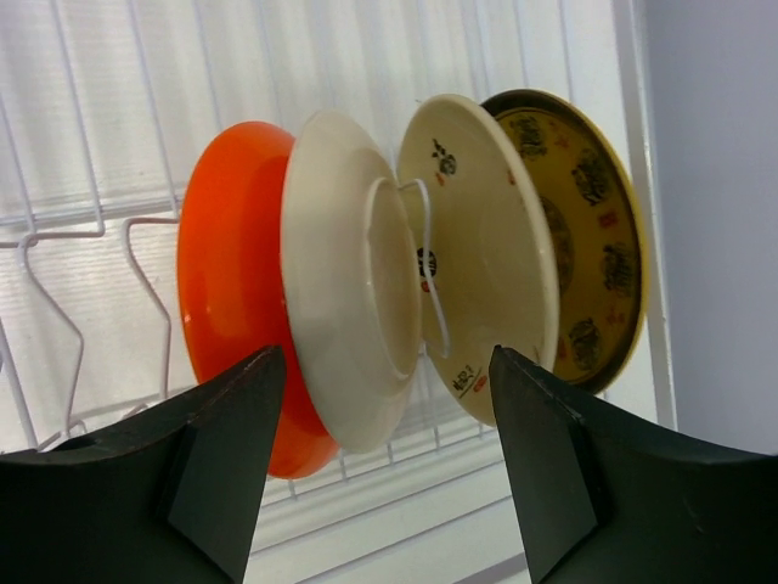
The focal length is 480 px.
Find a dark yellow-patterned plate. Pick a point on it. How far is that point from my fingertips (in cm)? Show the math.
Where the fingertips would meet: pixel (384, 357), depth ≈ 14.9 cm
Dark yellow-patterned plate: pixel (590, 207), depth ≈ 20.0 cm
Ahead = object depth - fingertip depth = 20.0 - 14.9 = 5.1 cm
Right of the fingertips ≈ 8.6 cm
Down from the fingertips ≈ -5.5 cm
Distance = sqrt(ahead^2 + right^2 + down^2) = sqrt(5.1^2 + 8.6^2 + (-5.5)^2) = 11.4 cm
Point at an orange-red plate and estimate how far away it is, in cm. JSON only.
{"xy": [224, 305], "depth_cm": 14.6}
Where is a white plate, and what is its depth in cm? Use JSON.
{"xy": [347, 305], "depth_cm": 16.0}
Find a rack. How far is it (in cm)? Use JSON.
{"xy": [72, 231], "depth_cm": 23.6}
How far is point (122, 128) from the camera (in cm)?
24.1
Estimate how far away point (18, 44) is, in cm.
22.4
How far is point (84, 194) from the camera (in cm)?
23.7
